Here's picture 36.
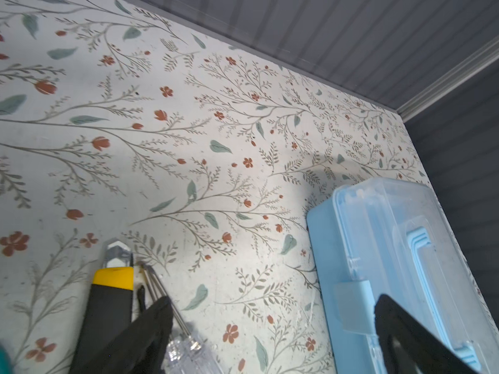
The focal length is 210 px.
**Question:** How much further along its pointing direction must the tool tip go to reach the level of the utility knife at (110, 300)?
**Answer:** 5.6 centimeters

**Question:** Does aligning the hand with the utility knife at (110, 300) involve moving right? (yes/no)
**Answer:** no

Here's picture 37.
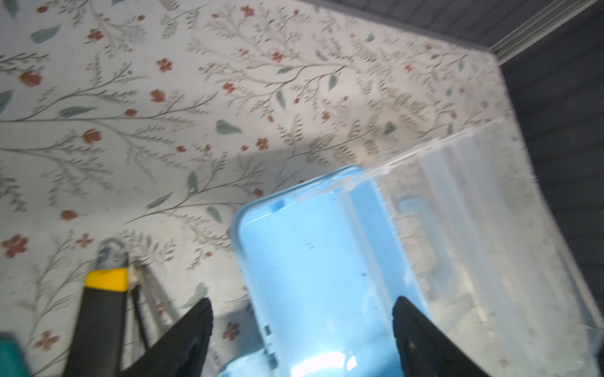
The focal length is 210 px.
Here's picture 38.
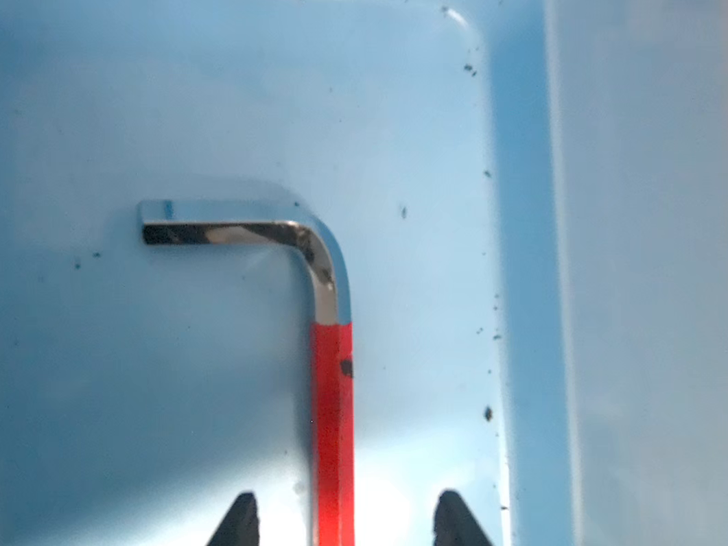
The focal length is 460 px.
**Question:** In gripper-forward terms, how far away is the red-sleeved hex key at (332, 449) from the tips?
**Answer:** 2.7 centimeters

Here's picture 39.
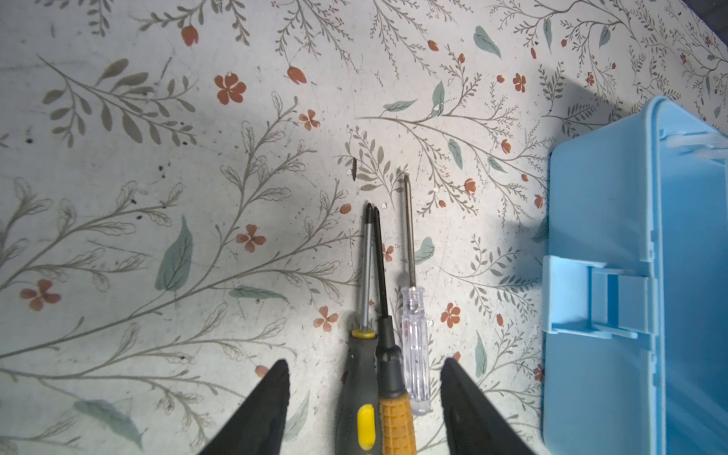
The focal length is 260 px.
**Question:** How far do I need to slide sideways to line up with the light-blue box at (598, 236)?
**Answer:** right 17.5 centimeters

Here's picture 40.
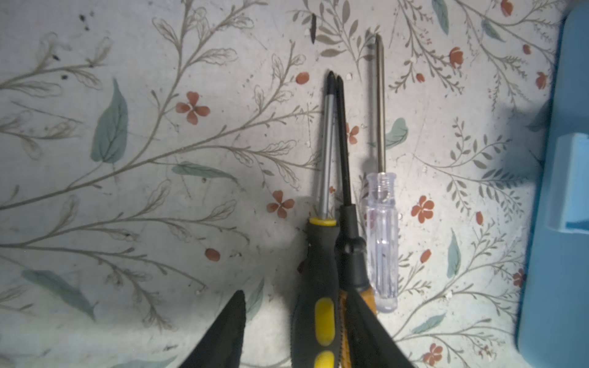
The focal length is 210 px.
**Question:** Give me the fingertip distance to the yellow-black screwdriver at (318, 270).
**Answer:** 1.9 centimeters

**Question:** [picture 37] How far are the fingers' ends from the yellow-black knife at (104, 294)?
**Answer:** 19.4 centimeters

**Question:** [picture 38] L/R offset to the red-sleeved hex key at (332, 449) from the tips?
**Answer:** left 0.2 centimeters

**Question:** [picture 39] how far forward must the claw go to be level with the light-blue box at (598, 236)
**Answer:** 10.2 centimeters

